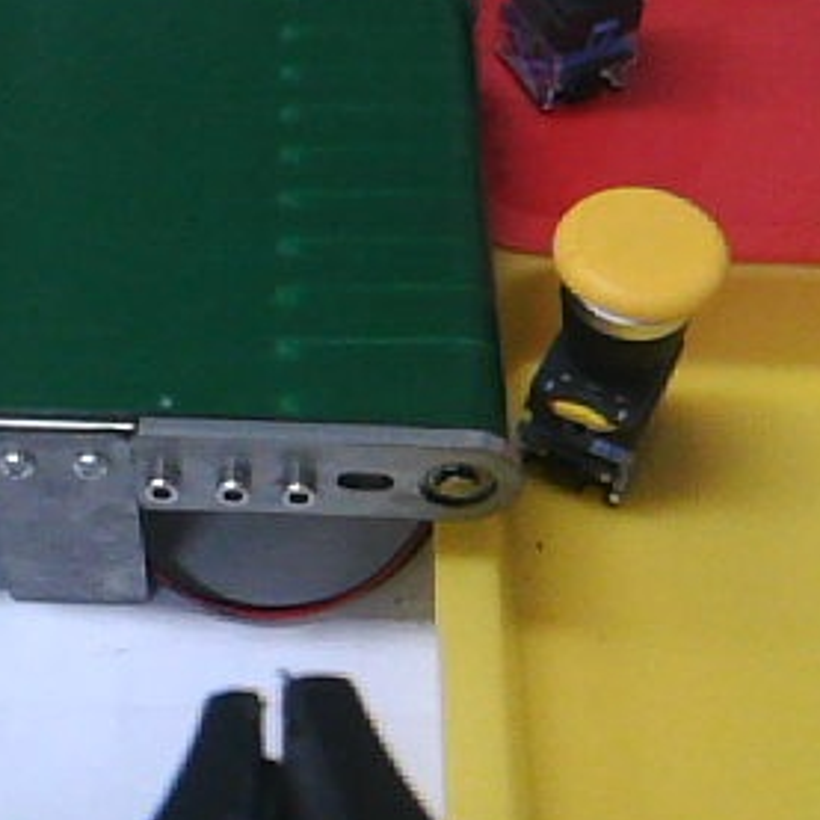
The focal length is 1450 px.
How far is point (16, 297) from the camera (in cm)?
31.8
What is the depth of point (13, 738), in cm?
33.1
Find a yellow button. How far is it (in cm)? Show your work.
Position in the image: (640, 256)
Endpoints: (555, 256), (726, 256)
Apparent size = 726 - 555 = 171 px
True size ≈ 3.7 cm
Distance = focal length · true size / apparent size = 1450 · 3.7 / 171 = 31.4 cm
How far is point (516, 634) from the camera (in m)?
0.347
